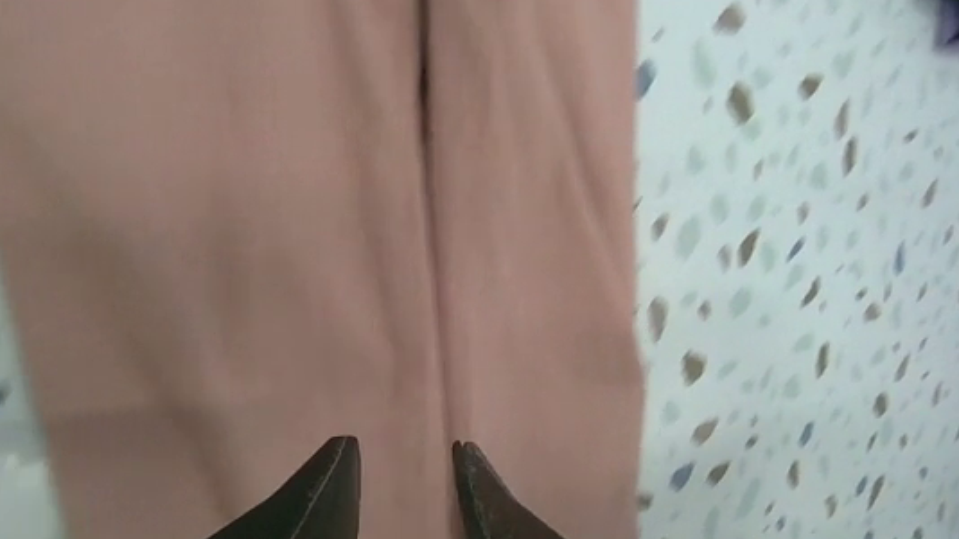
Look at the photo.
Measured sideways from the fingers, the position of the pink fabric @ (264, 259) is 2 inches left.
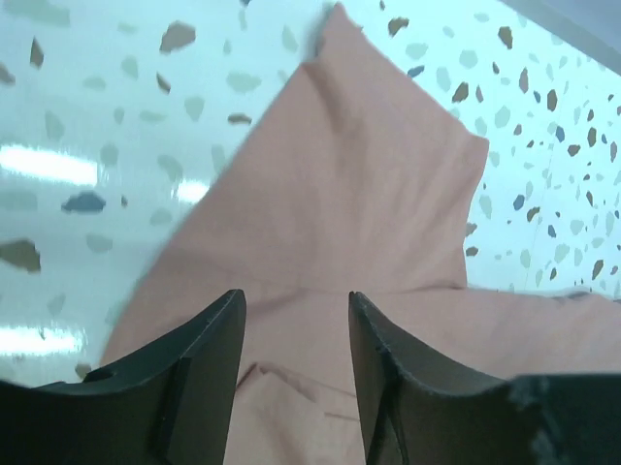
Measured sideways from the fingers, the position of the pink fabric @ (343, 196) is 1 inch right.
